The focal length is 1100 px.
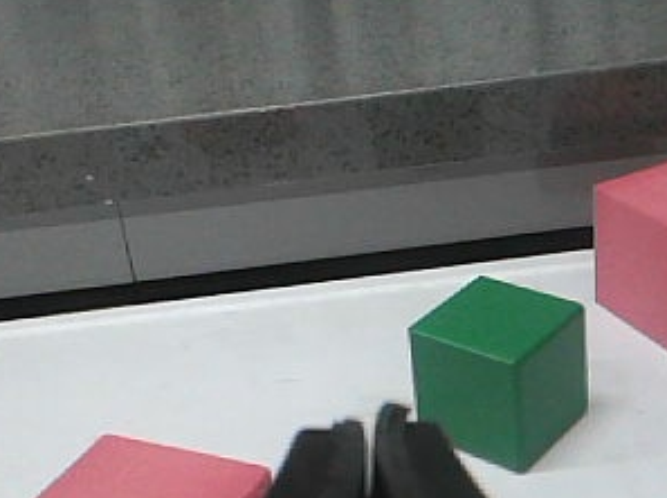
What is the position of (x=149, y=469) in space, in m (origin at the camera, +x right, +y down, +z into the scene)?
(-0.055, 0.066, 0.332)

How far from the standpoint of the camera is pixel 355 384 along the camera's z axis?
47.0cm

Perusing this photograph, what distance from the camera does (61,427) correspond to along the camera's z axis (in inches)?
18.49

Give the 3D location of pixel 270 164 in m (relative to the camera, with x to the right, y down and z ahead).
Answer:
(-0.030, -0.040, 0.529)

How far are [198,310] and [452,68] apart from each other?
17.2cm

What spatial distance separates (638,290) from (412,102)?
0.135 metres

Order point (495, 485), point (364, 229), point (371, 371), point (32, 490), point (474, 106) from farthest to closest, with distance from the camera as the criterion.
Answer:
point (364, 229)
point (474, 106)
point (371, 371)
point (32, 490)
point (495, 485)

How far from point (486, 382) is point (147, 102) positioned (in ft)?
0.783

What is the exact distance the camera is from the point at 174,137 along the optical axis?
0.520 m

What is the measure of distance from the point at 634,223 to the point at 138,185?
0.233 meters

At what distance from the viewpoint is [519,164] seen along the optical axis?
533mm

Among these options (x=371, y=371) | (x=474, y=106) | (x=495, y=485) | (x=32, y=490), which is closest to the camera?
(x=495, y=485)

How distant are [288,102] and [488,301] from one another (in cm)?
15.5

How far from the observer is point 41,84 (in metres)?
0.592

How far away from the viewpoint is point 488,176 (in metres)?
0.539

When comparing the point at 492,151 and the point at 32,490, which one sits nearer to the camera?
the point at 32,490

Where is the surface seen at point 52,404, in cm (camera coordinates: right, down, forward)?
(-12.2, 6.8, 48.6)

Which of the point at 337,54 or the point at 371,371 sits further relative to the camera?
the point at 337,54

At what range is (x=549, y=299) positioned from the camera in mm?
417

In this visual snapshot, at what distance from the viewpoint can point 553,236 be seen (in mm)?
559

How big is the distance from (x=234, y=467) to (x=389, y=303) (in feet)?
0.690

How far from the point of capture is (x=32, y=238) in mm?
548

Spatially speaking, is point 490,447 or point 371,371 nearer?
point 490,447
